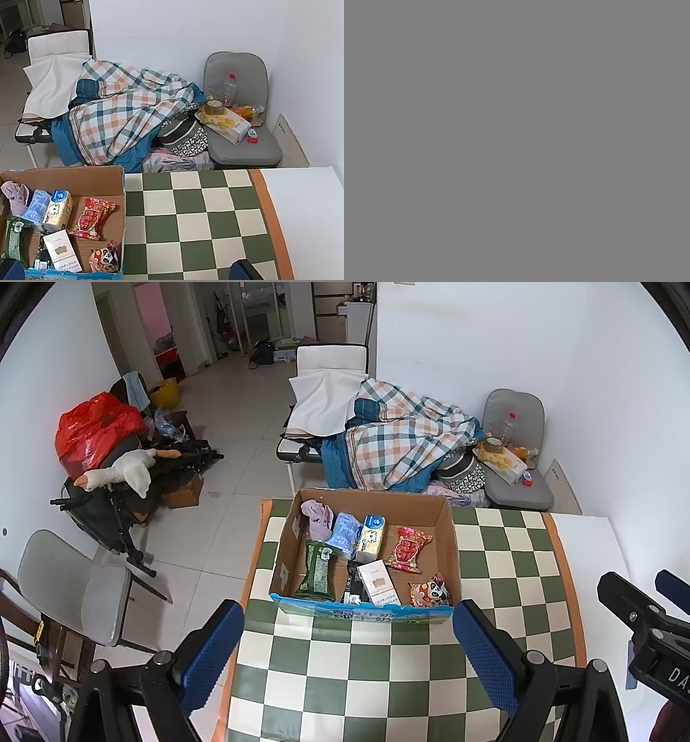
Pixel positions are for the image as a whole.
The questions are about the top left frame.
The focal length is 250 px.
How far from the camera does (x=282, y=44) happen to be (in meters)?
1.199

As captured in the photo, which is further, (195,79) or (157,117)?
(195,79)

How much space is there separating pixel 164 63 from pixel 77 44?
52.0 cm

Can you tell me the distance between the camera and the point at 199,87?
4.614 feet

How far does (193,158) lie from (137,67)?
0.575 metres

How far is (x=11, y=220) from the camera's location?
18.80 inches

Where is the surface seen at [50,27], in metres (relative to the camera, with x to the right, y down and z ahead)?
(-1.794, -1.885, 3.332)

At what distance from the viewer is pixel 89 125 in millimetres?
1140

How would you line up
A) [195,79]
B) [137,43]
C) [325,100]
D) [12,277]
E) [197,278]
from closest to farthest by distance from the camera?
[12,277]
[197,278]
[325,100]
[137,43]
[195,79]

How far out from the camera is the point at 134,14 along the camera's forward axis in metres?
1.119

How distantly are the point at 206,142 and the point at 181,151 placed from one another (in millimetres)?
140

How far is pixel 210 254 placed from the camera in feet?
1.758

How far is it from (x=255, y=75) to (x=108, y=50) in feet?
2.643

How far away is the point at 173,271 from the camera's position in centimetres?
49.6

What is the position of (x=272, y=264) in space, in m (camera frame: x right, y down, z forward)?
(0.265, 0.288, 0.525)

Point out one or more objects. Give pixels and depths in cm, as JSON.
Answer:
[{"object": "cardboard box", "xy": [116, 194], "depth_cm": 61.7}, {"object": "purple cloth", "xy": [14, 194], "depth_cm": 50.9}]

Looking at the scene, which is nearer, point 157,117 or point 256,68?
point 157,117

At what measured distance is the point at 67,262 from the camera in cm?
44.7
